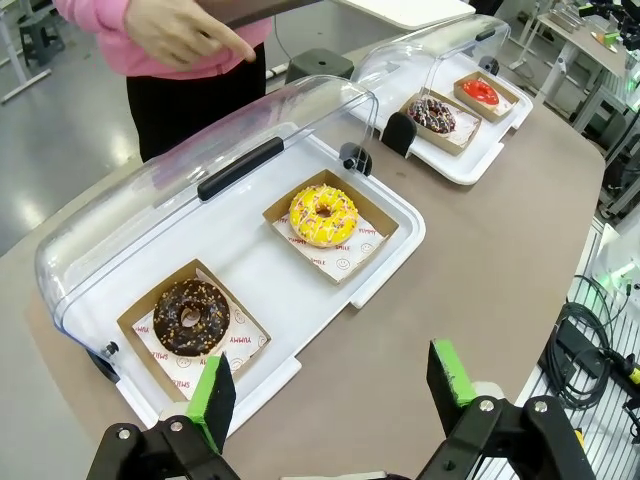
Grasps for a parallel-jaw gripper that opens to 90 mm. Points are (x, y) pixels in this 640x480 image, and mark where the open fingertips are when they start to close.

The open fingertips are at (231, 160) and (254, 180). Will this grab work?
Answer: Yes

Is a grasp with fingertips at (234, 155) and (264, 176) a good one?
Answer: Yes

